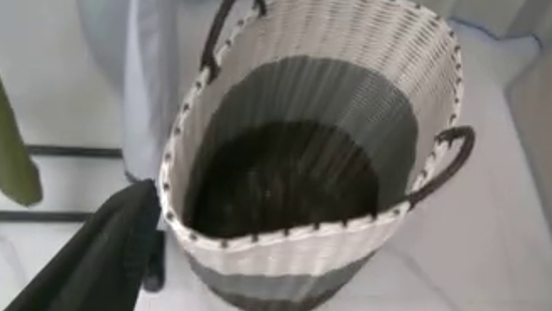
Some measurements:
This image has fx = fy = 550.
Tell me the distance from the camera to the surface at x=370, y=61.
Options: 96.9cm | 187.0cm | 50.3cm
96.9cm

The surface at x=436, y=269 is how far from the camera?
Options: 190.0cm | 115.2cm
115.2cm

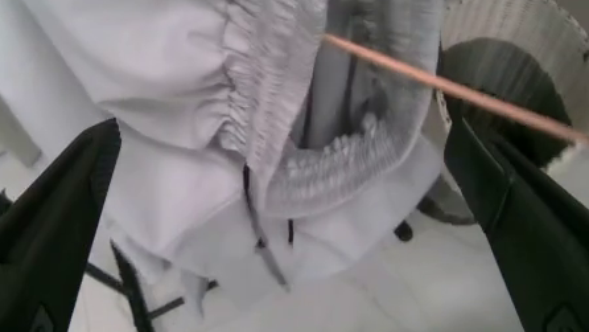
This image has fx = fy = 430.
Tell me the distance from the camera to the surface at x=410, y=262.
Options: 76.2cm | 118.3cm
118.3cm

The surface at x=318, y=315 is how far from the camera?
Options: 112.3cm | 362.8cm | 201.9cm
112.3cm

